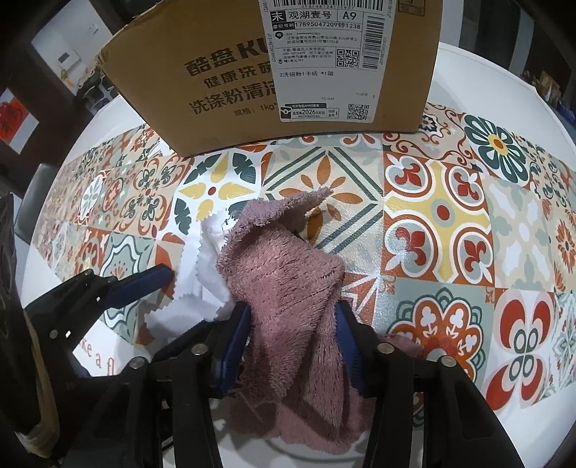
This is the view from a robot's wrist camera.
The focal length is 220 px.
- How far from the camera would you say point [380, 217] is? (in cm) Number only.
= 13.7
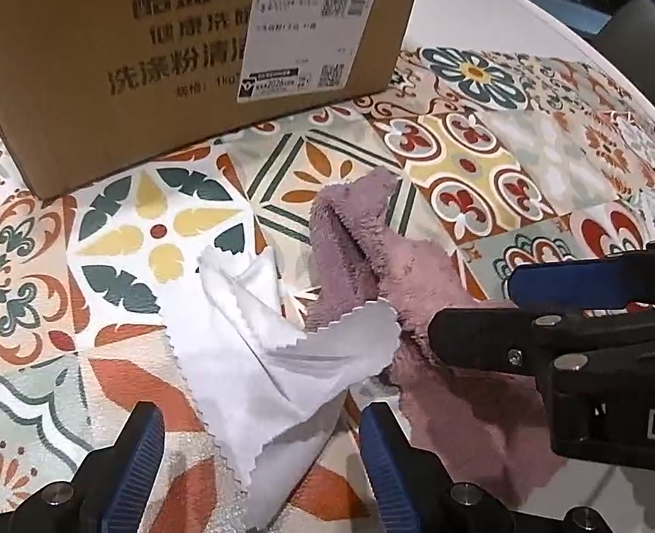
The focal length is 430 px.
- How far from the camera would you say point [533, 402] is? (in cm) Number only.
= 15.9
